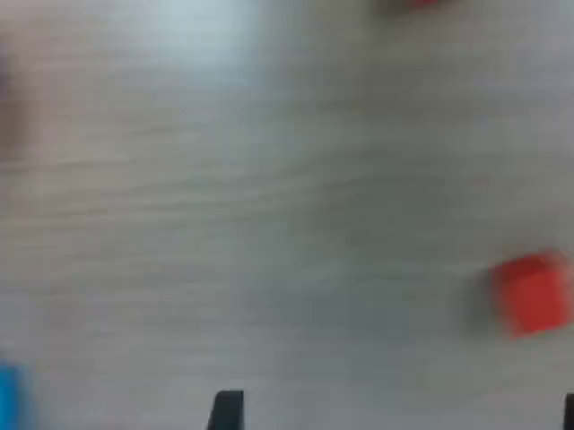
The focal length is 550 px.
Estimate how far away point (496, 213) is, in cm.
25.8
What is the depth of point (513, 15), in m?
0.240
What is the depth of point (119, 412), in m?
0.303
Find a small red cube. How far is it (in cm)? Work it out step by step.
Position in the image: (531, 282)
Edge pixels: (526, 256), (542, 329)
Size in pixels = √((542 − 526)² + (329 − 256)²) = 75 px
True size ≈ 3.4 cm
Depth = focal length × true size / size in pixels = 550 × 3.4 / 75 = 24.9 cm
